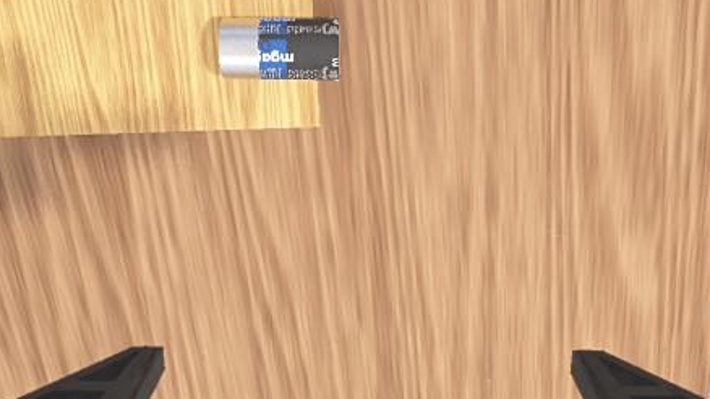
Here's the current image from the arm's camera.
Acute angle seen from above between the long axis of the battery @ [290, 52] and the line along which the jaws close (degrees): 0
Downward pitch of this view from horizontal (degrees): 67
